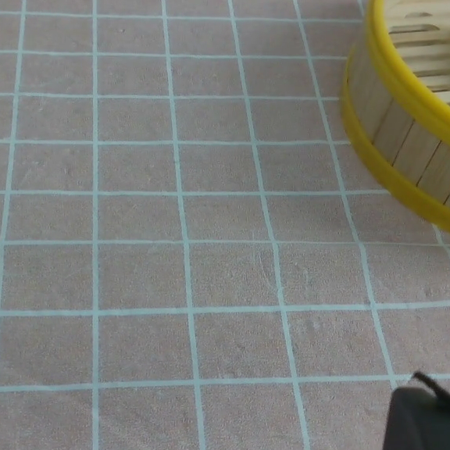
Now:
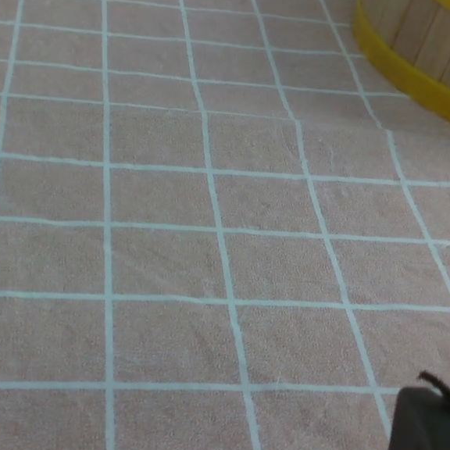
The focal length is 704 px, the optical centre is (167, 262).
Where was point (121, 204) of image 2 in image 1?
[108, 360]
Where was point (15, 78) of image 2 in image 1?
[11, 215]
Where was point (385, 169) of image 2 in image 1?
[357, 291]
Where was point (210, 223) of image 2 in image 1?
[188, 374]
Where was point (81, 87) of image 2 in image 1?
[72, 219]
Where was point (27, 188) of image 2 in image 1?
[24, 350]
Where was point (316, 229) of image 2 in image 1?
[287, 372]
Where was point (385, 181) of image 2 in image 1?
[356, 306]
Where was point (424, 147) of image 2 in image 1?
[397, 261]
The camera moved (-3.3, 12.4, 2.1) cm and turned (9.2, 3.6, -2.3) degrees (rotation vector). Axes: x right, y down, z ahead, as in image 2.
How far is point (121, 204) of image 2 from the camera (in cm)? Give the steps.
In image 1: (108, 360)
Lens distortion: small
Corrected for the turn = (108, 360) rotated by (-9.2, -3.6, 2.3) degrees = (54, 477)
Disparity in y = 477 - 204 = 273 px
Pixels from centre = 477 - 262 = 215 px
Depth = (focal length × move down - pixels from centre × move ahead) / disparity = (704 × 12.4 - 215 × 2.1) / 273 = (8729.6 - 451.5) / 273 = 8278.1 / 273 = 30.3 cm
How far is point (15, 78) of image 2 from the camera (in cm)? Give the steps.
In image 1: (11, 215)
Lens distortion: small
Corrected for the turn = (11, 215) rotated by (-9.2, -3.6, 2.3) degrees = (-37, 321)
Disparity in y = 321 - 78 = 243 px
Pixels from centre = 321 - 262 = 59 px
Depth = (focal length × move down - pixels from centre × move ahead) / disparity = (704 × 12.4 - 59 × 2.1) / 243 = (8729.6 - 123.9) / 243 = 8605.7 / 243 = 35.4 cm
